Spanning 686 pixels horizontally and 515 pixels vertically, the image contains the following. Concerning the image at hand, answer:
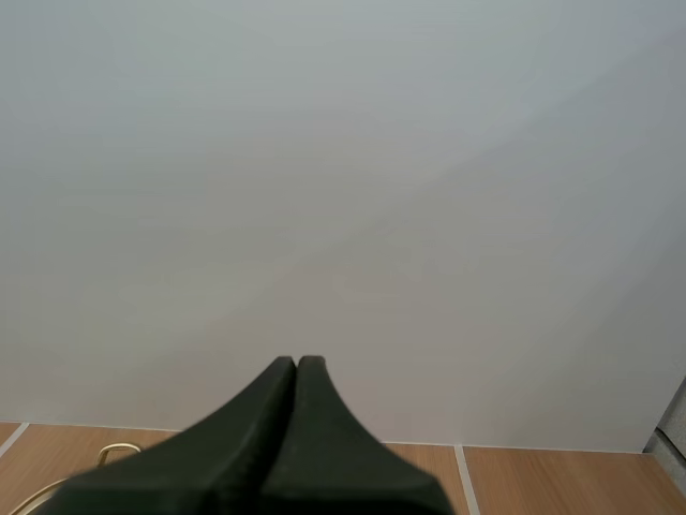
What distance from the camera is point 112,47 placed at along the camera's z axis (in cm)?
35.4

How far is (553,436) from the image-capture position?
0.561 meters

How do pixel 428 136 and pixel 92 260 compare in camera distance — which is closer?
pixel 428 136

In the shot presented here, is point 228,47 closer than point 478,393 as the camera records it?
Yes

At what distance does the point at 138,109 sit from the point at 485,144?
320 mm

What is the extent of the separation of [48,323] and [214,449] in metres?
0.559

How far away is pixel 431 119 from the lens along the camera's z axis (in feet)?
1.229

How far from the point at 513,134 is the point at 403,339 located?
252mm

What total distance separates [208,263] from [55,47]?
0.766 ft

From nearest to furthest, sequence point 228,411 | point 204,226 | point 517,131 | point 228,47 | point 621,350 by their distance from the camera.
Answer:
point 228,411, point 228,47, point 517,131, point 204,226, point 621,350

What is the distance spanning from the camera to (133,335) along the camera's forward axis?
1.656 ft

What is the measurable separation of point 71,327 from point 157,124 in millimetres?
288

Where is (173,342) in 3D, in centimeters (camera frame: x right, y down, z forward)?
(-21.2, 9.9, 50.8)

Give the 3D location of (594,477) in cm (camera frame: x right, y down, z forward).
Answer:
(32.2, 28.0, 53.2)

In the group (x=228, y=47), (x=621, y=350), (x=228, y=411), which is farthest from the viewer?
(x=621, y=350)

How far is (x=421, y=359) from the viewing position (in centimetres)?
50.6

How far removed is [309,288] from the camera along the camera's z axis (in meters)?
0.463

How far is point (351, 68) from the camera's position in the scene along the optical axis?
0.356 metres

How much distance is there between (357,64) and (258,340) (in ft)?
1.059

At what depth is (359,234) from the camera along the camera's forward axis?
1.410 feet

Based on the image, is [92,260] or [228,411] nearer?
[228,411]

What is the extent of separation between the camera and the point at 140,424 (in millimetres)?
582

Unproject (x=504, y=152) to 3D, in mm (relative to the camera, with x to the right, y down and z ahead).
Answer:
(148, -102, 387)
